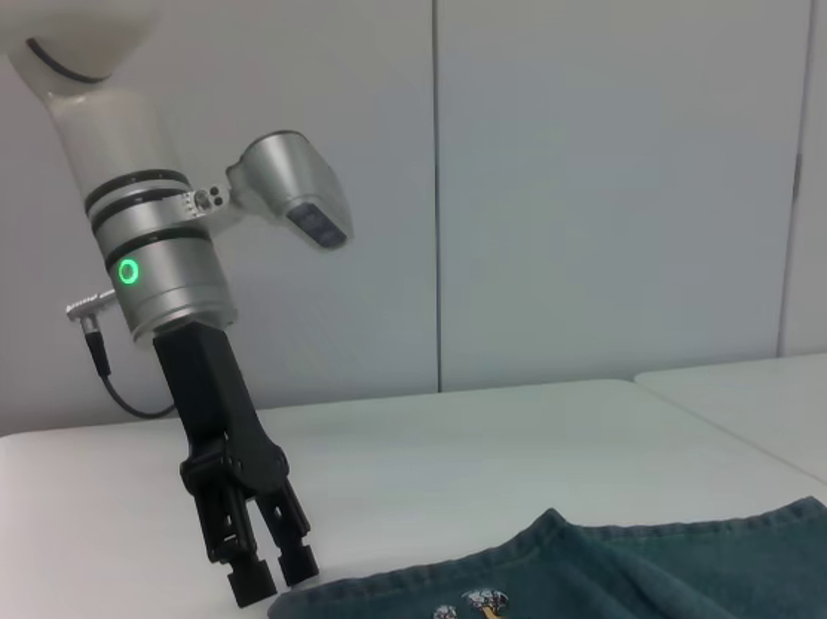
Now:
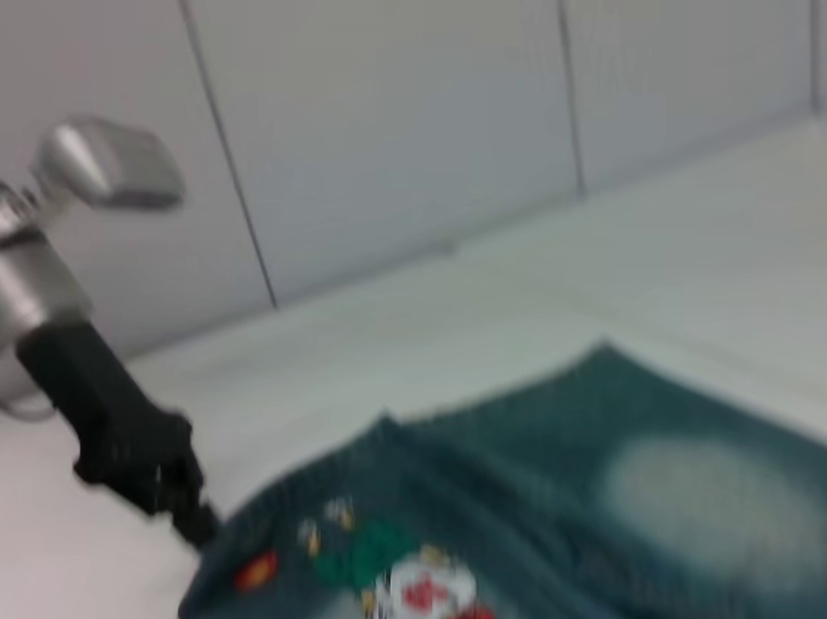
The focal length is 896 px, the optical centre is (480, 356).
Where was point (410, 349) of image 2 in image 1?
[578, 459]
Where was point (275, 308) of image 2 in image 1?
[439, 390]
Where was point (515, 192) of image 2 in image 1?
[711, 335]
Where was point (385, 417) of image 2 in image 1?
[550, 517]
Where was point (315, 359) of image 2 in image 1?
[474, 448]
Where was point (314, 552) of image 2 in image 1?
out of view
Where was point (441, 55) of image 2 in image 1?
[668, 181]
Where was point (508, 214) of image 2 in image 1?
[697, 356]
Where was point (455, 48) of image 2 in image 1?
[683, 177]
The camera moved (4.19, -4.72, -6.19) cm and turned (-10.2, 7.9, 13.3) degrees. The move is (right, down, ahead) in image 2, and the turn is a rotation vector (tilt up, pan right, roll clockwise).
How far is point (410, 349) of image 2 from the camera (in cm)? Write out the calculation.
In image 1: (578, 459)
Lens distortion: small
Corrected for the turn = (578, 459) rotated by (10.2, -7.9, -13.3) degrees = (457, 289)
Parallax in y = 289 − 349 = -60 px
Pixels from centre = 289 − 356 = -67 px
Depth = (focal length × move down − pixels from centre × move ahead) ÷ parallax = (896 × (-4.72) − (-67) × (-6.19)) ÷ (-60) = (-4229.12 − 414.73) ÷ (-60) = -4643.85 ÷ (-60) = 77.4 cm
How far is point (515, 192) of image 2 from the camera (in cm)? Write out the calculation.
In image 1: (711, 335)
Lens distortion: small
Corrected for the turn = (711, 335) rotated by (10.2, -7.9, -13.3) degrees = (558, 138)
Parallax in y = 138 − 192 = -54 px
Pixels from centre = 138 − 356 = -218 px
Depth = (focal length × move down − pixels from centre × move ahead) ÷ parallax = (896 × (-4.72) − (-218) × (-6.19)) ÷ (-54) = (-4229.12 − 1349.42) ÷ (-54) = -5578.54 ÷ (-54) = 103.3 cm
